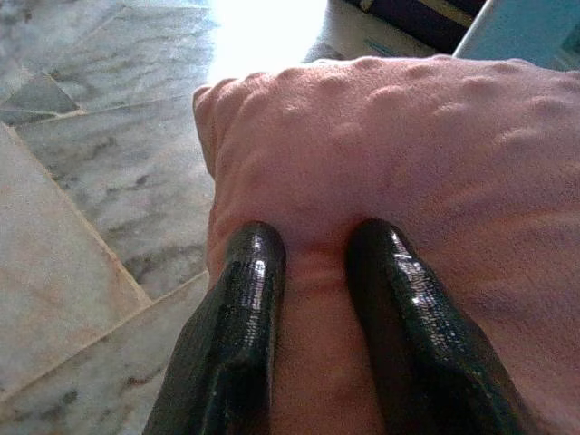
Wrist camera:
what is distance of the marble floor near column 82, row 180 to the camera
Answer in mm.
494
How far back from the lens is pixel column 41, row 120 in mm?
535
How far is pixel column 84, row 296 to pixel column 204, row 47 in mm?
659
